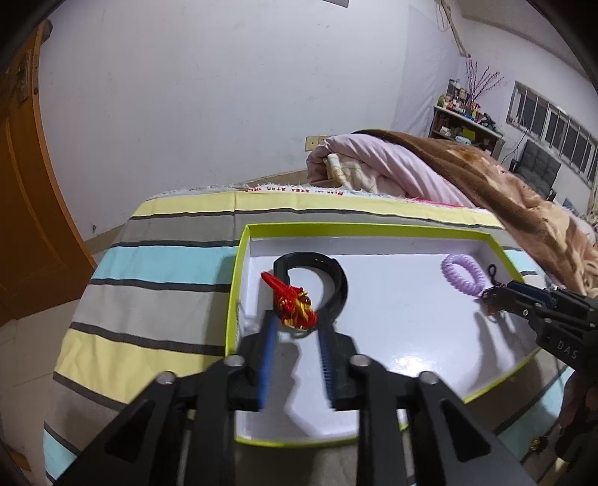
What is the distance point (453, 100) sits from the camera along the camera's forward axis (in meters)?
1.45

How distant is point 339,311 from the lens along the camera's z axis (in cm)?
14.9

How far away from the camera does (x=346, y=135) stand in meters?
0.53

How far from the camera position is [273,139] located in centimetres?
108.4

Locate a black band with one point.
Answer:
[332, 280]

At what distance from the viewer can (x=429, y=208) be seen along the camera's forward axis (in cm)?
28.4

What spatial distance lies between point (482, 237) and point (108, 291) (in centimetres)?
39.1

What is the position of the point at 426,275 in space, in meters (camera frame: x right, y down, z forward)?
(0.123, 0.017, 0.191)

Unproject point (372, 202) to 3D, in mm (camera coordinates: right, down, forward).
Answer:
(97, -70, 273)

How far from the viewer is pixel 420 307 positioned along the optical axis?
0.17 m

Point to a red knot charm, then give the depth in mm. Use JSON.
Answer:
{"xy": [292, 302], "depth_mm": 126}

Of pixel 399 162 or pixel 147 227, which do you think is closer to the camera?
pixel 147 227

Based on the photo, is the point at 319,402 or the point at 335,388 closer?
the point at 335,388

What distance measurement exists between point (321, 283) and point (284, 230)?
5.1cm

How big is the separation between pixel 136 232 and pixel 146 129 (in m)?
0.85

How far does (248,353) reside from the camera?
84 mm

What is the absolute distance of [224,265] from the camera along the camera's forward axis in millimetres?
187

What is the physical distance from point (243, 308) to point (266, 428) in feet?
0.25

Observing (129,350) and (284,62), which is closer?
(129,350)
